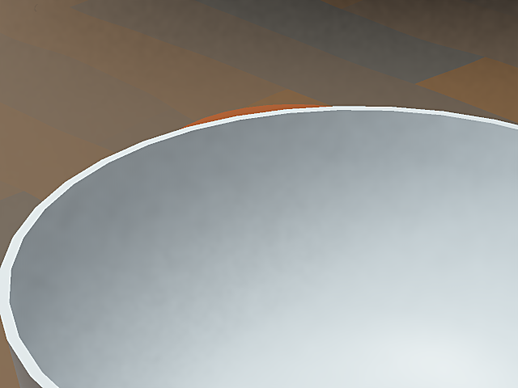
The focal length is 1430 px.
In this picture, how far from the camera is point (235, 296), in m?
about 0.461 m
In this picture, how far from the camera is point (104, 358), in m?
about 0.421 m
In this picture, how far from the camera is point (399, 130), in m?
about 0.465 m
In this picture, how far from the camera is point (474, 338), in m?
about 0.455 m
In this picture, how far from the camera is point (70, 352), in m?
about 0.408 m
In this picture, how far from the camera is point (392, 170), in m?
about 0.469 m
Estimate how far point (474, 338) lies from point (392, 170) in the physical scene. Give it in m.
about 0.061 m
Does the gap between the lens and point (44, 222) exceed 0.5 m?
no
